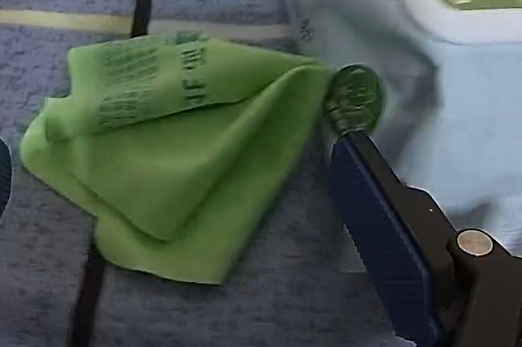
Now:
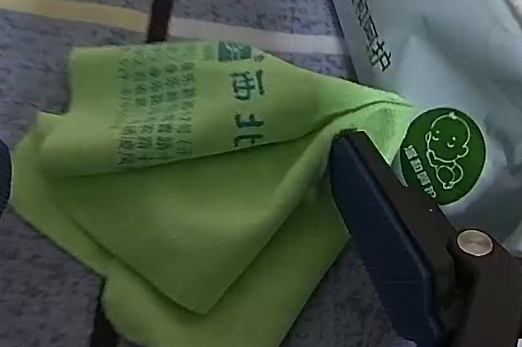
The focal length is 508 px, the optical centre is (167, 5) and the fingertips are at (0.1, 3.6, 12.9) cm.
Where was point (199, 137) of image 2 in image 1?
[157, 100]
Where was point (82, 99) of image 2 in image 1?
[78, 84]
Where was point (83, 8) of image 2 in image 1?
[80, 19]
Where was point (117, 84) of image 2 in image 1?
[102, 70]
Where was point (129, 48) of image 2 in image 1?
[112, 43]
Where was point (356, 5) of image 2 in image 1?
out of view
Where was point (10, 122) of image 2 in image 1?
[25, 108]
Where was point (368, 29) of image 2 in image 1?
[298, 11]
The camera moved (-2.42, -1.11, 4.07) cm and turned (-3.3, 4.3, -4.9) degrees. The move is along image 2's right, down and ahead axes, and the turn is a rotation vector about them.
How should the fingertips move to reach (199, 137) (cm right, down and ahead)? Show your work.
Match in image 1: (157, 100)
Lens distortion: small
Corrected for the turn = (157, 100) rotated by (3.3, -4.3, 4.9) degrees = (112, 68)
Disparity in x = 112 - 199 = -87 px
Pixels from centre = 112 - 167 = -55 px
Depth = (focal length * move right - pixels from centre * move ahead) / disparity = (508 * (-2.42) - (-55) * 4.07) / (-87) = (-1229.36 - (-223.85)) / (-87) = -1005.51 / (-87) = 11.6 cm
Right of the camera = (x - centre x) * depth / focal length = (199 - 167) * 11.6 / 508 = 0.7 cm
Down from the camera = (y - centre y) * depth / focal length = (137 - 5) * 11.6 / 508 = 3.0 cm
From the fingertips = (right, down, depth) - fingertips = (0.7, 3.0, 11.6) - (0.1, 3.6, 12.9) = (0.6, -0.6, -1.3) cm
Between the fingers? yes
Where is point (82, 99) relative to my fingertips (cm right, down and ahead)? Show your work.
Match in image 1: (78, 84)
Lens distortion: small
Corrected for the turn = (78, 84) rotated by (3.3, -4.3, 4.9) degrees = (34, 46)
Disparity in y = 46 - 99 = -53 px
Pixels from centre = 46 - 5 = 41 px
Depth = (focal length * move down - pixels from centre * move ahead) / disparity = (508 * (-1.11) - 41 * 4.07) / (-53) = (-563.88 - 166.87) / (-53) = -730.75 / (-53) = 13.8 cm
Right of the camera = (x - centre x) * depth / focal length = (82 - 167) * 13.8 / 508 = -2.3 cm
Down from the camera = (y - centre y) * depth / focal length = (99 - 5) * 13.8 / 508 = 2.6 cm
From the fingertips = (right, down, depth) - fingertips = (-2.3, 2.6, 13.8) - (0.1, 3.6, 12.9) = (-2.4, -1.0, 0.9) cm
Between the fingers? maybe
